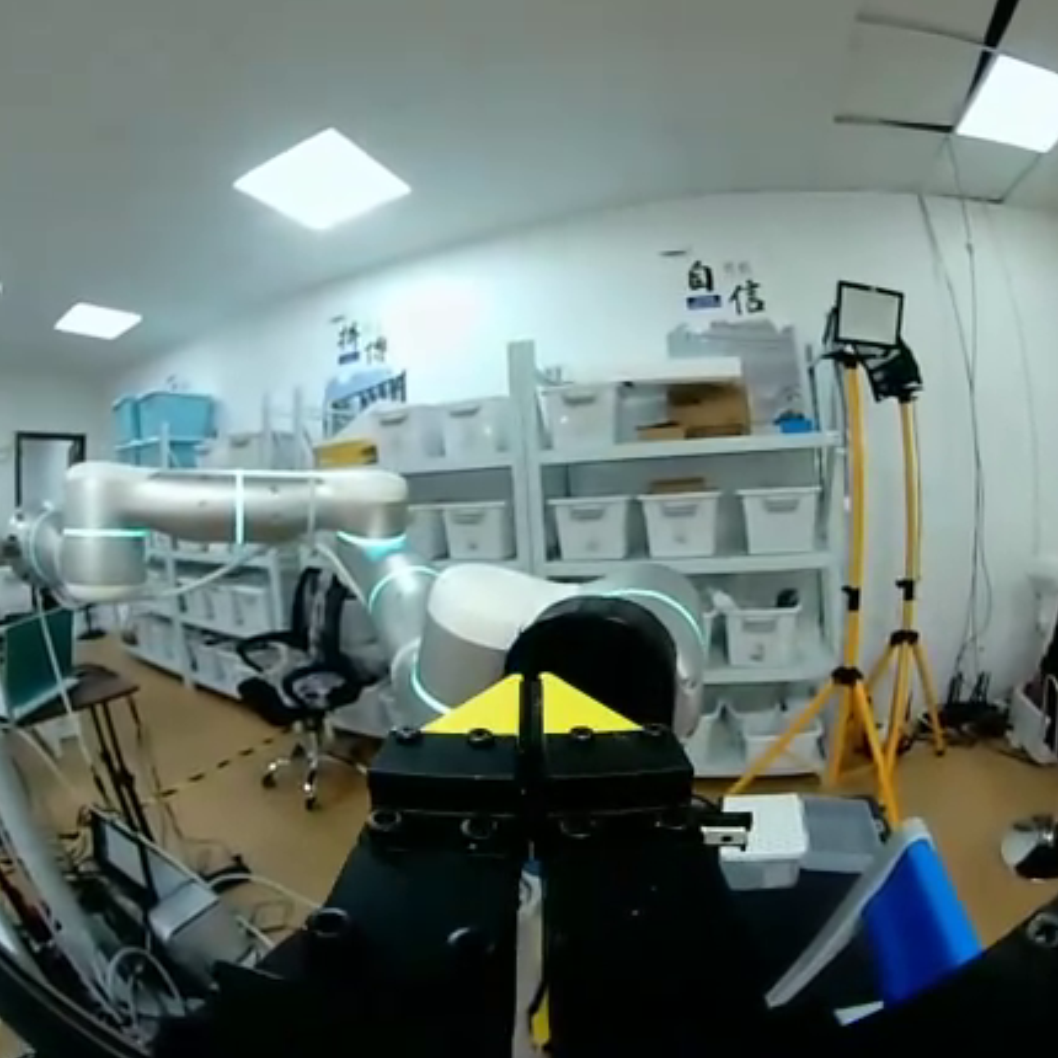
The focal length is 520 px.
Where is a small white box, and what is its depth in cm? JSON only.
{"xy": [591, 525], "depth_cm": 186.8}
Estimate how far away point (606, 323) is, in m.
2.354
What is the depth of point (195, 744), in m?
2.061
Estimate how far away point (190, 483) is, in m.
0.563
